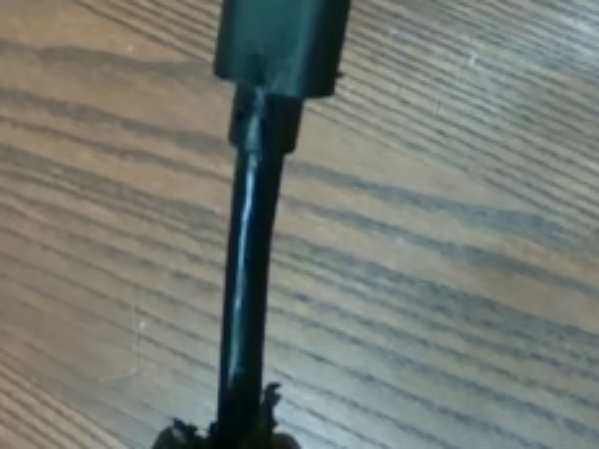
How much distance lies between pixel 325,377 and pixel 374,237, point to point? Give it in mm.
43 mm

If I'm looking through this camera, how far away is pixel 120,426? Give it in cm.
27.1 cm

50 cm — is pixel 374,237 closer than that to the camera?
yes

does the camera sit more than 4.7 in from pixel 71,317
yes

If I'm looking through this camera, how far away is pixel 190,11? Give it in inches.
9.6 in

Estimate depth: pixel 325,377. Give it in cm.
24.5 cm

